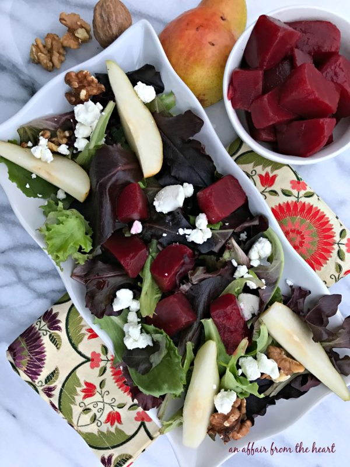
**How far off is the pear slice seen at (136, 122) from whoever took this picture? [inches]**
I'd estimate 19.7 in.

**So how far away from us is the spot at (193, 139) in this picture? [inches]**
The camera is 20.6 in from the spot at (193, 139).

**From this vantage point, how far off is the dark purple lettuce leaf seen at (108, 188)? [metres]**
It's 0.496 m away.

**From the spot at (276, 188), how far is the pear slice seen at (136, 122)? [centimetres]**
Best guess: 13.9 cm.

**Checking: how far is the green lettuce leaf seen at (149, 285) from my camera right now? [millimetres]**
It's about 506 mm away.

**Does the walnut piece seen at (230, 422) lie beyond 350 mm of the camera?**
Yep

